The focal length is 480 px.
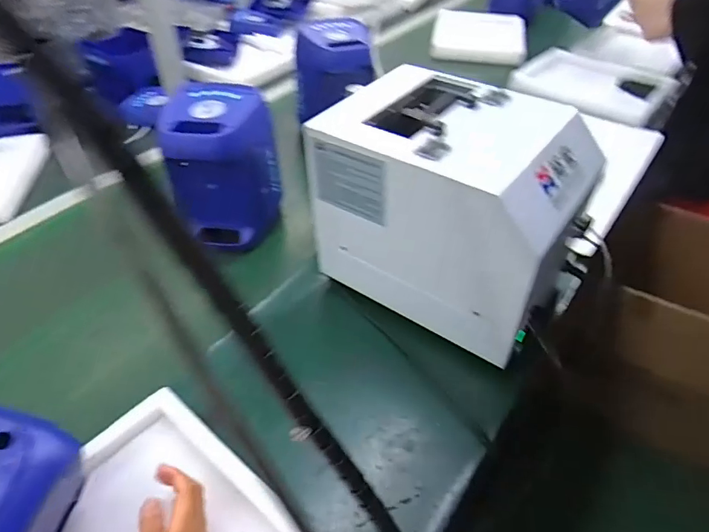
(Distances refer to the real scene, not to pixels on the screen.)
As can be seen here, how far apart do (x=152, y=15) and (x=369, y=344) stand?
2.730ft

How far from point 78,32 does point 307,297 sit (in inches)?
51.06

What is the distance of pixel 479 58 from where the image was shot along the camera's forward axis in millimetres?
1586

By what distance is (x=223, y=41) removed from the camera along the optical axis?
1501 millimetres

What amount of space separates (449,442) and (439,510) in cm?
8.7

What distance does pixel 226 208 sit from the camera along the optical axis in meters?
0.830

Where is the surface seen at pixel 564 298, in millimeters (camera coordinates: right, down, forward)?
(332, 51, 755)

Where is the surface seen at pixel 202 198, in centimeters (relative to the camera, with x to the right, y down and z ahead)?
(-26.3, -11.6, 82.2)

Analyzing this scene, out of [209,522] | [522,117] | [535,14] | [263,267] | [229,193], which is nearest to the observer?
[209,522]

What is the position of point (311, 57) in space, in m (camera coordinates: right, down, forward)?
(-0.092, -0.451, 1.034)

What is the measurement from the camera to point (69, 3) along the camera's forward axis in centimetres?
143.1

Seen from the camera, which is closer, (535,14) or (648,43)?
(648,43)

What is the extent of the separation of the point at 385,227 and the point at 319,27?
62.9cm

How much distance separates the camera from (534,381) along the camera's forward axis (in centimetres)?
82.4

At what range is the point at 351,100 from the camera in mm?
694

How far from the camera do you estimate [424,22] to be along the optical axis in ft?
5.860

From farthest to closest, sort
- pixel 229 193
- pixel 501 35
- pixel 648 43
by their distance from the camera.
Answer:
1. pixel 501 35
2. pixel 648 43
3. pixel 229 193

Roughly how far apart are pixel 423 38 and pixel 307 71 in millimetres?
780

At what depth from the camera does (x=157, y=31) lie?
3.355ft

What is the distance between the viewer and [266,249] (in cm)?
91.8

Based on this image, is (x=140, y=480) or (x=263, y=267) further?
(x=263, y=267)

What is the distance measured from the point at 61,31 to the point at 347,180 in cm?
133.8
